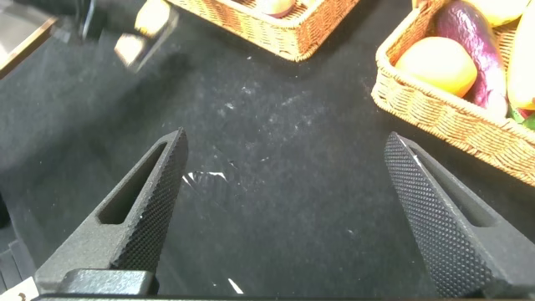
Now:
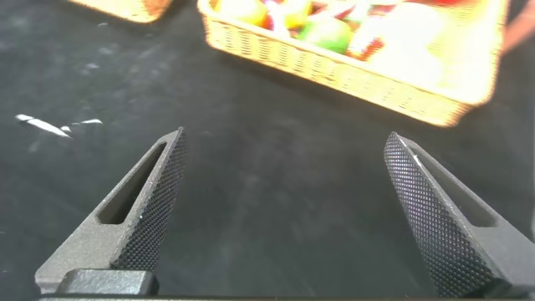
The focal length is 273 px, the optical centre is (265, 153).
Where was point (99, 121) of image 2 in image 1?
[223, 176]
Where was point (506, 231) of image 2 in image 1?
on the gripper
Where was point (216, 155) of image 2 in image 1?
[358, 267]
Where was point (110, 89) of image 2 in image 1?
[243, 139]
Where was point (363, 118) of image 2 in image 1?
out of view
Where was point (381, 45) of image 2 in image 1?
out of view
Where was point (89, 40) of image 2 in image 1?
[231, 75]
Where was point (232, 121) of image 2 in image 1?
[389, 222]
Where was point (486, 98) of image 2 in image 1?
out of view
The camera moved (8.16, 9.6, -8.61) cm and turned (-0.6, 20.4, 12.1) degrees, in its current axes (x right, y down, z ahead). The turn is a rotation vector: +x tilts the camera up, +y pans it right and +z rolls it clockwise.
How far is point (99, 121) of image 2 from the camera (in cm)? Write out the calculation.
In image 1: (223, 176)
Lens distortion: small
Without the rotation = (223, 176) rotated by (0.6, -20.4, -12.1) degrees = (120, 196)
Disparity in y = 196 - 121 = 75 px
Pixels from centre = 196 - 153 = 43 px
Depth = (focal length * move down - pixels from centre * move ahead) / disparity = (273 * 9.6 - 43 * (-8.61)) / 75 = (2620.8 - (-370.23)) / 75 = 2991.03 / 75 = 39.9 cm
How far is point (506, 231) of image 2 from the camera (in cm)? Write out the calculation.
In image 1: it moves with the camera, so can't triangulate
Depth ≈ 7.7 cm
